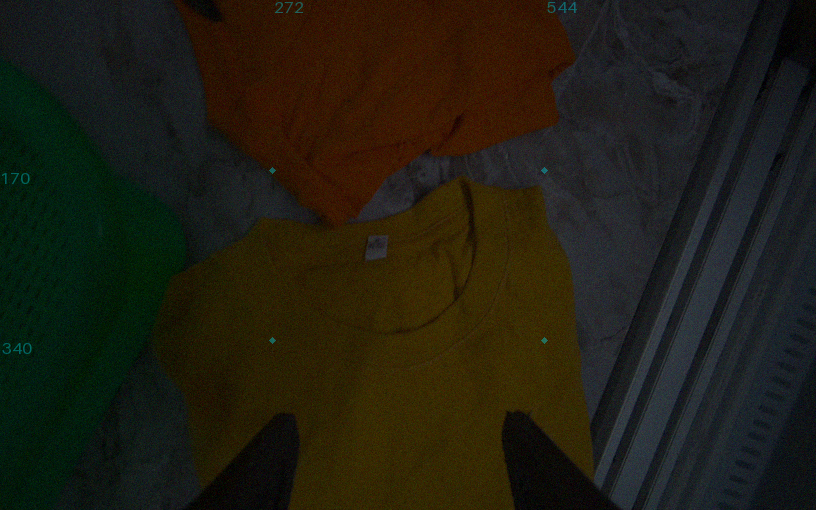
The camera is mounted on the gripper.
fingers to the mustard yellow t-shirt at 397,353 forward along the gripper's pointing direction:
77 millimetres
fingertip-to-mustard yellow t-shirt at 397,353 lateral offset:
4 millimetres left
